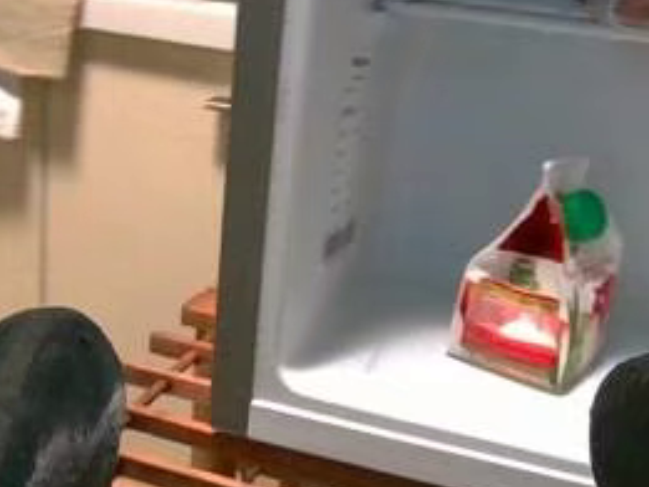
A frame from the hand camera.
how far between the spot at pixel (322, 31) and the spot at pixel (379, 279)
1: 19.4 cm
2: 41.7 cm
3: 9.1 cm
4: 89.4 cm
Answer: 1
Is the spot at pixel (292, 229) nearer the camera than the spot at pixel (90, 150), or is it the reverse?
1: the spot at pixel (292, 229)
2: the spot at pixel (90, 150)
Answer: 1
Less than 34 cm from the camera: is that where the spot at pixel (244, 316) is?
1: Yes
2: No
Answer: 2
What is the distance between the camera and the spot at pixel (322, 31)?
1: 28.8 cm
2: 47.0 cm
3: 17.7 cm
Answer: 2
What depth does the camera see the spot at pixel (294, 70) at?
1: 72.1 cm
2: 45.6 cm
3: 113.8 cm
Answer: 2
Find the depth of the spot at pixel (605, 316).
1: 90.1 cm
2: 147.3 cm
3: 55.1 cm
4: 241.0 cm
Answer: 3
